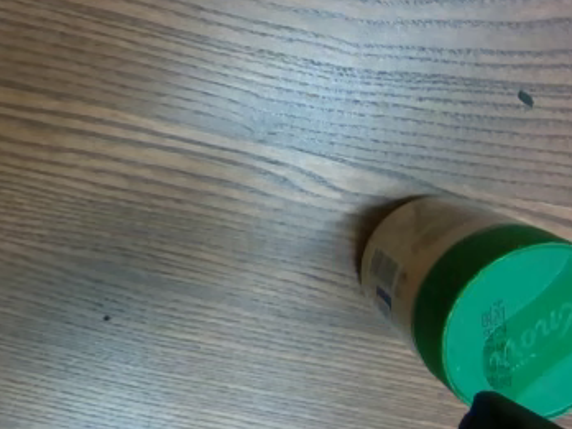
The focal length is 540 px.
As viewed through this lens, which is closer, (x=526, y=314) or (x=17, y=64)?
(x=526, y=314)

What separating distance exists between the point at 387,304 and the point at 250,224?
0.230ft

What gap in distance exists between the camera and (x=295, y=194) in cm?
25.2

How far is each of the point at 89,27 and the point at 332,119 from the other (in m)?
0.114

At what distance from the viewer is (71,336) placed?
0.801 feet

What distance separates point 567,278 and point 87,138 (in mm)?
191

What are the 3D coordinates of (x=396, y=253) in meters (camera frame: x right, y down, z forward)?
(0.044, 0.016, 0.226)

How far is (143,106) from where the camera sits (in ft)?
0.755

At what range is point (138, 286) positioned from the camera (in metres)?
0.246

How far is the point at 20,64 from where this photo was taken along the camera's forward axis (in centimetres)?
21.6

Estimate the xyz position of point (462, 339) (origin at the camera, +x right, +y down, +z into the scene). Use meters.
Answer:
(0.057, 0.041, 0.186)

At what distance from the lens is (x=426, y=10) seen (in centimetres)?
24.7

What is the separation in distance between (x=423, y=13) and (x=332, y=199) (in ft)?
0.295

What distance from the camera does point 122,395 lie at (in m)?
0.255

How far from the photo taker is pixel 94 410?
0.834 ft

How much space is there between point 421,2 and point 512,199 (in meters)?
0.102

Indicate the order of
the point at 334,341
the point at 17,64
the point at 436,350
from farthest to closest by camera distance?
the point at 334,341 → the point at 17,64 → the point at 436,350

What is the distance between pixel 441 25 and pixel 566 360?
0.146 metres

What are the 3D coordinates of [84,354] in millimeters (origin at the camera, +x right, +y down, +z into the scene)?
(-98, 68, 247)

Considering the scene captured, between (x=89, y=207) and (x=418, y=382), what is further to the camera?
(x=418, y=382)

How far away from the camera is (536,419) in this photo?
8.5 cm

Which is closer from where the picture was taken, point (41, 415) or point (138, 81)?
point (138, 81)

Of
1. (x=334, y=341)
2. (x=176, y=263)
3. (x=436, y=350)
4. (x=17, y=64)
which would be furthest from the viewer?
(x=334, y=341)
